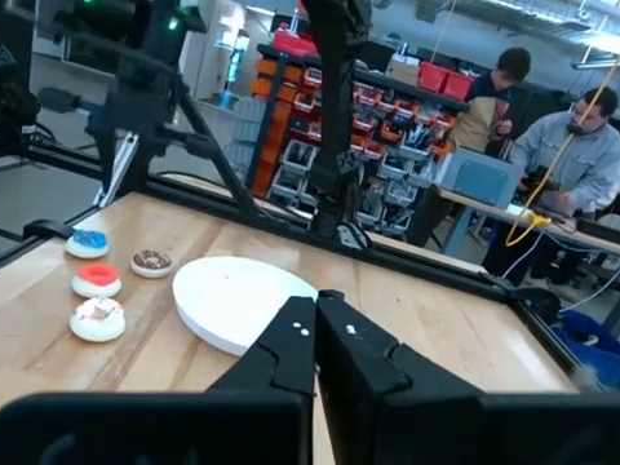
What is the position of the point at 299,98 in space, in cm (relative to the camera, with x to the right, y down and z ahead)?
(-6.8, -76.4, 239.5)

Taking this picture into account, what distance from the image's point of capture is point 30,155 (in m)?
0.72

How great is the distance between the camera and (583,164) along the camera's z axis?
2.25 meters

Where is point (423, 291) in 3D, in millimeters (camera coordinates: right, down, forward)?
(187, 98, 720)

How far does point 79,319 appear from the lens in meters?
0.36

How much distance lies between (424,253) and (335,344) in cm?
81.6

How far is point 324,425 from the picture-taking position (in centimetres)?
36.8

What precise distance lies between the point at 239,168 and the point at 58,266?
2183 mm

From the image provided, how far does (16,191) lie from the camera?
2293mm

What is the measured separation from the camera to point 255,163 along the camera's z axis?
251.3 cm

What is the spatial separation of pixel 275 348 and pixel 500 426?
0.04 m

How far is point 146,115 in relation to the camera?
0.41 metres

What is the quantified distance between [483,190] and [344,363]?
7.514ft

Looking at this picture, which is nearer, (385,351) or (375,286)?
(385,351)

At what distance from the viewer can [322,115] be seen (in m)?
0.66

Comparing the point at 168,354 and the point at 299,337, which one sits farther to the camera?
the point at 168,354

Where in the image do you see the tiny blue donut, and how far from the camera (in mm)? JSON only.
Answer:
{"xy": [89, 242], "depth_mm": 490}

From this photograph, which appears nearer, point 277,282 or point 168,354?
point 168,354
